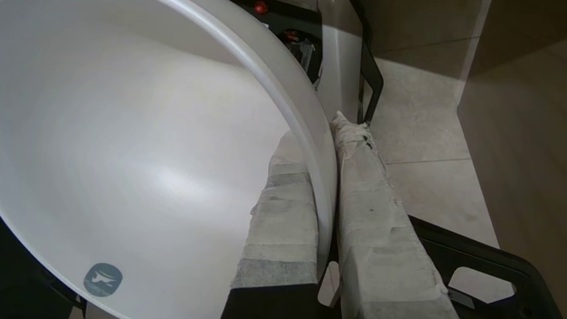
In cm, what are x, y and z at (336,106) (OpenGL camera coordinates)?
(11.4, 11.4, -81.9)

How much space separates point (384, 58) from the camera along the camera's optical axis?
0.94 meters

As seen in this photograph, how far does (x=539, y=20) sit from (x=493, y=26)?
247mm

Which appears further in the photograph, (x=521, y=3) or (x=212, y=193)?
(x=521, y=3)

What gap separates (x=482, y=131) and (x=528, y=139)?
0.21 m

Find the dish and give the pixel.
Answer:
[104, 135]

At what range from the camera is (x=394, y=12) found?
87.0 cm

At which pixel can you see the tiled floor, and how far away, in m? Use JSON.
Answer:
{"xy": [421, 116], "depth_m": 1.008}

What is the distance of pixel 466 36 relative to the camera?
0.86 meters

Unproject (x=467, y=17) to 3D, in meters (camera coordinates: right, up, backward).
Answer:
(0.406, 0.312, -0.833)

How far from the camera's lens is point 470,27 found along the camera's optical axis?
0.84 metres

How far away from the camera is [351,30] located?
0.75 metres

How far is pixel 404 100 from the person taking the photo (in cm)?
99.4

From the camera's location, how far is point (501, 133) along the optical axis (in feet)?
1.94

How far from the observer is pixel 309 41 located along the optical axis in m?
0.82

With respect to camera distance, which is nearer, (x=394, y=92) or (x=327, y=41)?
(x=327, y=41)

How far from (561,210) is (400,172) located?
29.91 inches

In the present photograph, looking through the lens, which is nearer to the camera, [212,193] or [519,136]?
[212,193]

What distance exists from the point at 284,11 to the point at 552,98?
1.644 feet
